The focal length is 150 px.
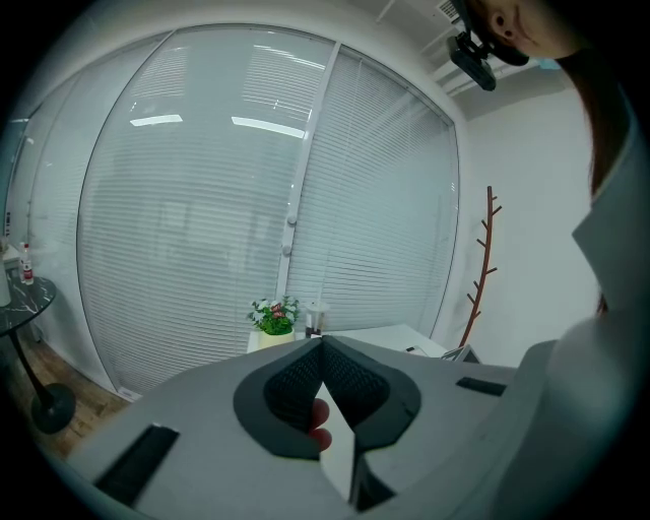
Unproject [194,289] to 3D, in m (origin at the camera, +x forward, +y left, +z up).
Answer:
(0.457, 0.478, -0.111)

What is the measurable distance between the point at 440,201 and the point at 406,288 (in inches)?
23.61

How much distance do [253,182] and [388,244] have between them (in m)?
0.63

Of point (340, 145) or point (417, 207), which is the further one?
point (417, 207)

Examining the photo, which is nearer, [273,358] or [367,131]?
[273,358]

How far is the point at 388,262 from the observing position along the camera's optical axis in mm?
715

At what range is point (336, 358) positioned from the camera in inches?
3.28

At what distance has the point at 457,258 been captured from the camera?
35.72 inches

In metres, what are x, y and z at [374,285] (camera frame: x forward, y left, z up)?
(0.706, -0.235, -0.125)

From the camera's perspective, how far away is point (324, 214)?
0.58 meters

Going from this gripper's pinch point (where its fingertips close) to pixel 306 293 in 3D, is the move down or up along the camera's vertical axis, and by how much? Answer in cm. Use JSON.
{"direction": "down", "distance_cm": 8.0}

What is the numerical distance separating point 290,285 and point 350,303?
0.28 meters

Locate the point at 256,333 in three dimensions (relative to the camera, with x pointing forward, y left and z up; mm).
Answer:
(502, 251, -271)

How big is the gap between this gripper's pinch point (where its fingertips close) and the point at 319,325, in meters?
0.44

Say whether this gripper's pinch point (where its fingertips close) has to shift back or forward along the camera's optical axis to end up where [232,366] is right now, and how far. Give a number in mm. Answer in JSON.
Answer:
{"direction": "back", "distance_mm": 47}

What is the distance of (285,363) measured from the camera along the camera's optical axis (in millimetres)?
68

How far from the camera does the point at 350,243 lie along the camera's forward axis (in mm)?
636

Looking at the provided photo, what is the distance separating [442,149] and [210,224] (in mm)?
1426

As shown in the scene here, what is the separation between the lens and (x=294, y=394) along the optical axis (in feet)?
0.22

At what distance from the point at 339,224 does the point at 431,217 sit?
60.5 centimetres

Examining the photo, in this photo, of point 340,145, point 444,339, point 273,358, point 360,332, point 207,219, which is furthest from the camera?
point 444,339

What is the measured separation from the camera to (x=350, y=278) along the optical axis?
25.96 inches

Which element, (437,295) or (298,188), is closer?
(298,188)

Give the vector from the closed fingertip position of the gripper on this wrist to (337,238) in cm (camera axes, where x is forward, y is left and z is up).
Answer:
(50.4, -4.3, 14.1)

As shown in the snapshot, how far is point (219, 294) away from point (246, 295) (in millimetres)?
99

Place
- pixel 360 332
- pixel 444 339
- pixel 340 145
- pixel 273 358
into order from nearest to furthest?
pixel 273 358 → pixel 340 145 → pixel 360 332 → pixel 444 339

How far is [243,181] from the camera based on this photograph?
462 mm
